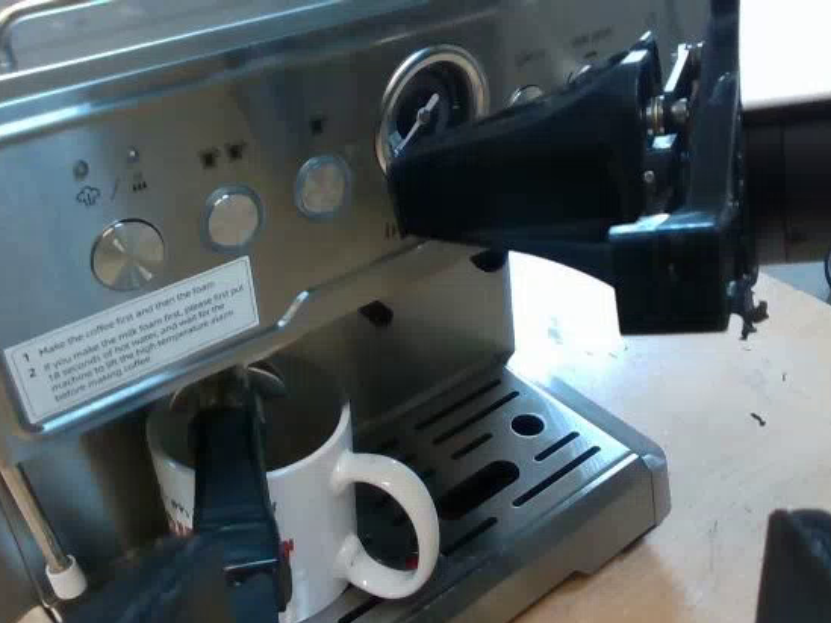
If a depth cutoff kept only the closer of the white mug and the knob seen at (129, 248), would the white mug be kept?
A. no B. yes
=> A
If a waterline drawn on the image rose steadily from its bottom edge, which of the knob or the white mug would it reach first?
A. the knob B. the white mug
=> B
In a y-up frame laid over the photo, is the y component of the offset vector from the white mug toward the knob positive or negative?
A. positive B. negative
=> A
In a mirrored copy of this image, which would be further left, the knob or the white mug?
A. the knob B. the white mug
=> B
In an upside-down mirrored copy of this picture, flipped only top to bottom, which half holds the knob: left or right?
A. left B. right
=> A
